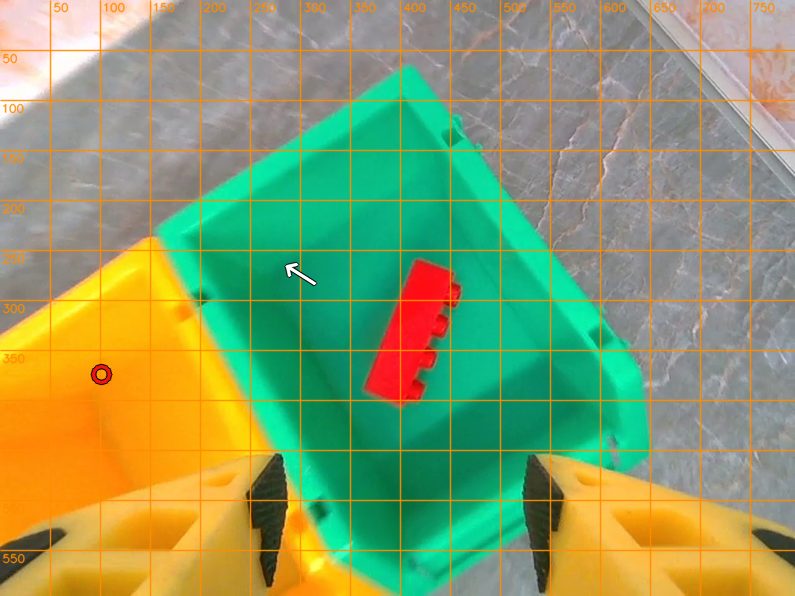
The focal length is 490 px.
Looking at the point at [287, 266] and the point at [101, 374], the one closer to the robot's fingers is the point at [287, 266].
